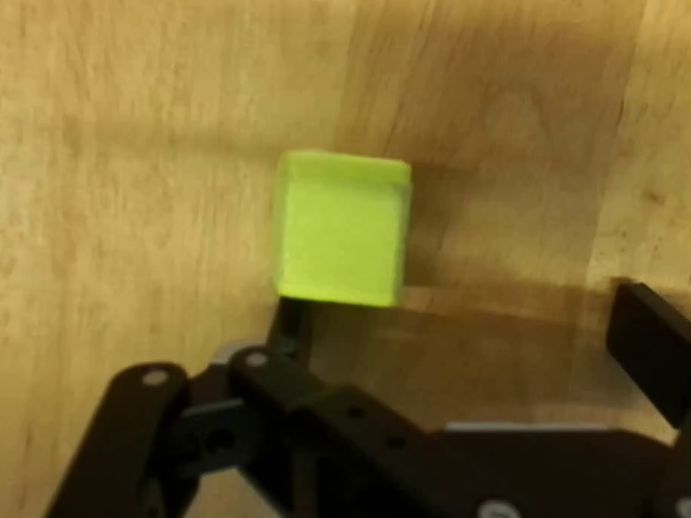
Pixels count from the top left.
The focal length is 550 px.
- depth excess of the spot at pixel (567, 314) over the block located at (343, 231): 0.03 m
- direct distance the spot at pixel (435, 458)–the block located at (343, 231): 0.06 m
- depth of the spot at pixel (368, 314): 0.15 m
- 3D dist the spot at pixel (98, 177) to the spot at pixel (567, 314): 0.13 m
